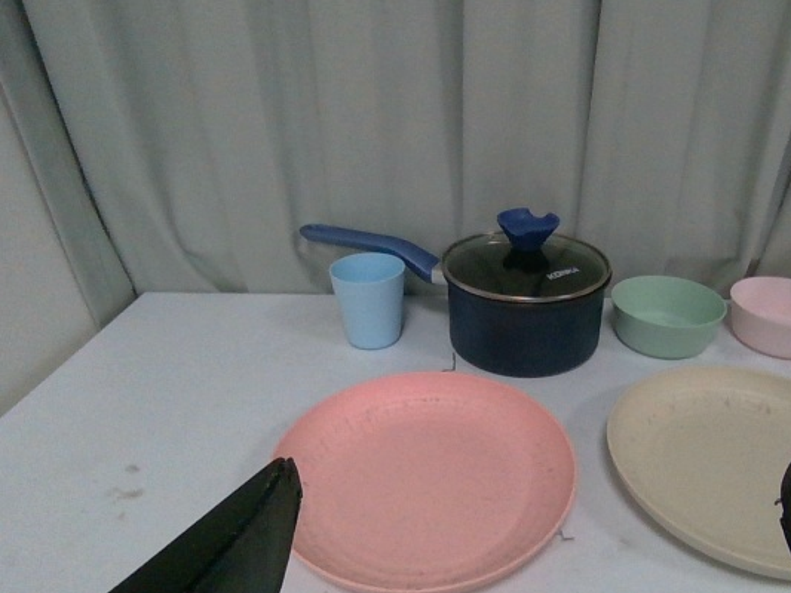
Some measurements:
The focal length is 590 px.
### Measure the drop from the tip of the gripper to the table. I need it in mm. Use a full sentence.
To bring its tips level with the table, the hand must descend 259mm.

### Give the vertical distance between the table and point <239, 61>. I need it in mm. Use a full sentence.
Measured up from the table, point <239, 61> is at 271mm.

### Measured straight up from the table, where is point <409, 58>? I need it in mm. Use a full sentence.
Measured up from the table, point <409, 58> is at 273mm.

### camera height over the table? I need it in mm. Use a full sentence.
The lens's height over the table is 329mm.

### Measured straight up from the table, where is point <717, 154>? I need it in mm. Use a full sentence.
Measured up from the table, point <717, 154> is at 180mm.

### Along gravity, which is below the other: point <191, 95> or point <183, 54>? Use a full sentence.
Of point <191, 95> and point <183, 54>, point <191, 95> is lower.

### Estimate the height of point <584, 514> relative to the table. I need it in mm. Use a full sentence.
Relative to the table, the height of point <584, 514> is 0mm.

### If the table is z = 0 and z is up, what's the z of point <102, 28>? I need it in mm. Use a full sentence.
Point <102, 28> is 300mm above the table.

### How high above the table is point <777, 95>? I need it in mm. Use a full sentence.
Relative to the table, the height of point <777, 95> is 242mm.

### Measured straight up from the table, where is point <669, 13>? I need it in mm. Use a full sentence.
Relative to the table, the height of point <669, 13> is 311mm.

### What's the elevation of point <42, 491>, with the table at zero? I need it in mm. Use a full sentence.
Relative to the table, the height of point <42, 491> is 0mm.

